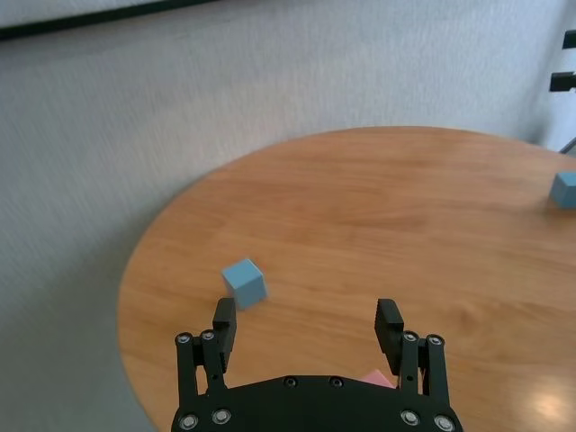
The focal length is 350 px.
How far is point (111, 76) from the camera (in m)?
0.450
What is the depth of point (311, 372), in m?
0.272
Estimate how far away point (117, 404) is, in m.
0.656
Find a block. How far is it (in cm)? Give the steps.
Position in the image: (245, 283)
Edges: (236, 264), (255, 302)
Apparent size = √((255 − 236)² + (302 − 264)²) = 42 px
Physical size ≈ 4.1 cm
Distance from the camera = focal length × physical size ÷ apparent size = 350 × 4.1 ÷ 42 = 34.2 cm
